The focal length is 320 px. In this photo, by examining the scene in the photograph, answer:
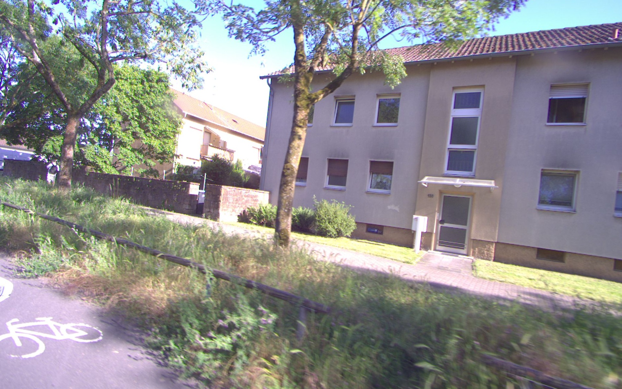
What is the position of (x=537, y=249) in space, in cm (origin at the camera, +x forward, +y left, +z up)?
(1094, -772, -151)

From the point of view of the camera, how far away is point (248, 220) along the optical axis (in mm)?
14401

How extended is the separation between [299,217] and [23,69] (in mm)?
14962

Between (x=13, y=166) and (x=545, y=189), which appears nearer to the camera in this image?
(x=545, y=189)

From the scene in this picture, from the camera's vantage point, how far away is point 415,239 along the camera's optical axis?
12.5m

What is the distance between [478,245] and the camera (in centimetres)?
1151

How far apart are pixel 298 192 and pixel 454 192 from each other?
22.3ft

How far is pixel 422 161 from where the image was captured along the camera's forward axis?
40.9 feet

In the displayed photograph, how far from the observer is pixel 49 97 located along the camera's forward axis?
17.0 meters

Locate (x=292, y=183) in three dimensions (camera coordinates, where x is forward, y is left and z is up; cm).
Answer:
(590, 37, 35)

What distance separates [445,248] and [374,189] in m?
3.64

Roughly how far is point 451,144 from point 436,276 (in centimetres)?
638

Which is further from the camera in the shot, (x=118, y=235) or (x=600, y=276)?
(x=600, y=276)

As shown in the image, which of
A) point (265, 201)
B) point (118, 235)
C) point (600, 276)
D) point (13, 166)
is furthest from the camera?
point (13, 166)

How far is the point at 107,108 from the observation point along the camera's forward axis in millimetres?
20555

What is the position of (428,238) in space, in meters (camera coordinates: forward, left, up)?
(12.27, -4.46, -1.30)

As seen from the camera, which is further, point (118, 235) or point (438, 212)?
point (438, 212)

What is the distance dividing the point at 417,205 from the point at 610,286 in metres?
5.90

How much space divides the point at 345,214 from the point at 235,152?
25441 millimetres

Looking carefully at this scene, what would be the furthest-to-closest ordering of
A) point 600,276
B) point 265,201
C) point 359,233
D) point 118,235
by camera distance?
point 265,201
point 359,233
point 600,276
point 118,235

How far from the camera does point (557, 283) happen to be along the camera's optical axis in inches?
320

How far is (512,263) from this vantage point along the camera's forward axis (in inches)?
441

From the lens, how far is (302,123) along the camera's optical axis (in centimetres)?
591
